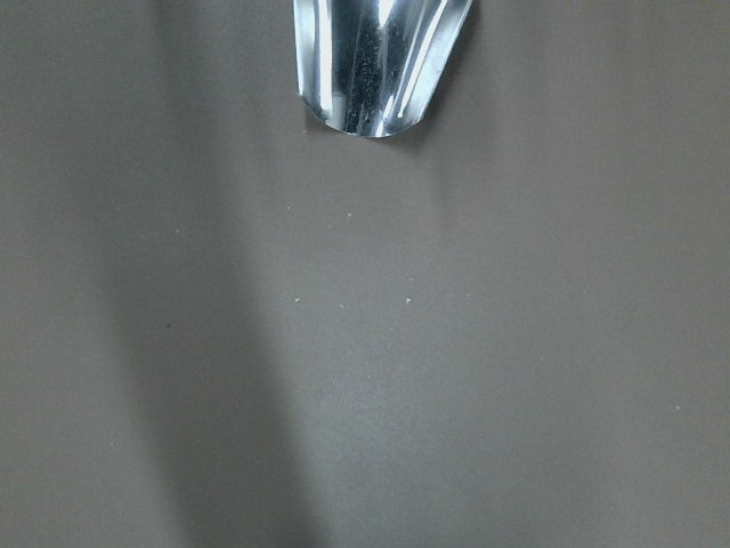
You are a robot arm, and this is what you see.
Prompt: What is the distance between the camera and pixel <186, 450>?
A: 0.622 m B: 0.334 m C: 1.157 m D: 0.179 m
Response: B: 0.334 m

Prompt: Depth estimate for pixel <160, 347>, please.
A: 1.413 m B: 0.527 m C: 0.863 m D: 0.322 m
Response: D: 0.322 m

Prompt: How much is the distance from pixel <160, 347> to pixel <199, 311>?
A: 0.034 m B: 0.065 m
Response: A: 0.034 m

Prompt: Need depth of pixel <621, 42> from the camera.
A: 0.073 m B: 0.036 m C: 0.147 m D: 0.297 m
Response: D: 0.297 m

Prompt: Tell me how far into the scene pixel <145, 160> sits, measured from the camera.
A: 0.621 m B: 0.302 m C: 0.147 m D: 0.072 m
Response: B: 0.302 m

